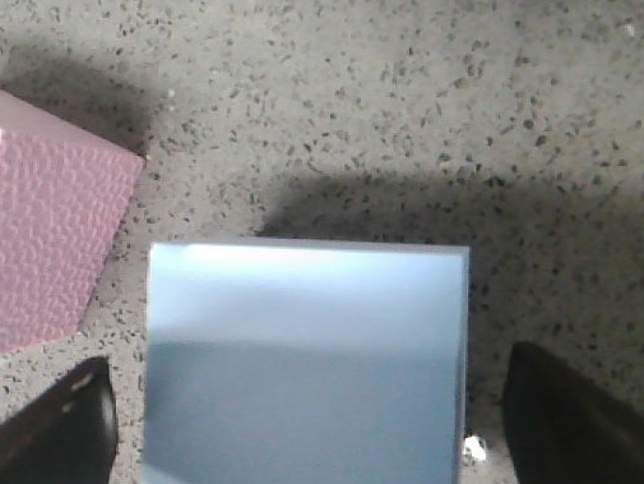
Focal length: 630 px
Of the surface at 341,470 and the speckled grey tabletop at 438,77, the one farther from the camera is the speckled grey tabletop at 438,77.
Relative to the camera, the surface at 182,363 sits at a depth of 12.3 centimeters.
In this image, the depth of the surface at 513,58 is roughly 16.4 centimeters.
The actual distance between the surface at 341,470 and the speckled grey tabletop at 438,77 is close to 10.4 centimeters.
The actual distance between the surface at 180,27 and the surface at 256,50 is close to 2.6 centimeters.
